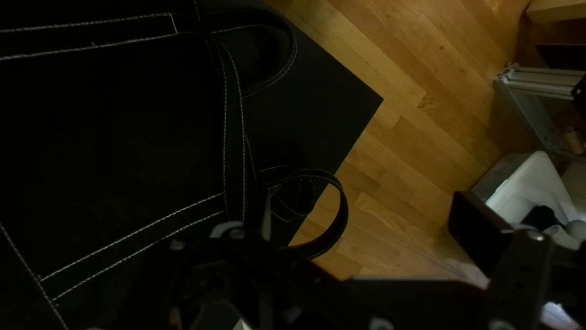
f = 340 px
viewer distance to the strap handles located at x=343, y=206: 49.5 cm
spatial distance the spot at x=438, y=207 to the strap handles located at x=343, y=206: 91.0 cm
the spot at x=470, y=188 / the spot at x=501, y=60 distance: 47.1 cm
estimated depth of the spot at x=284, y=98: 49.7 cm
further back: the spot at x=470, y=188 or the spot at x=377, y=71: the spot at x=470, y=188
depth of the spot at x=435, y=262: 132.4 cm
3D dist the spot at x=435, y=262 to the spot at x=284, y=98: 111.1 cm
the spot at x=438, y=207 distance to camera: 126.8 cm
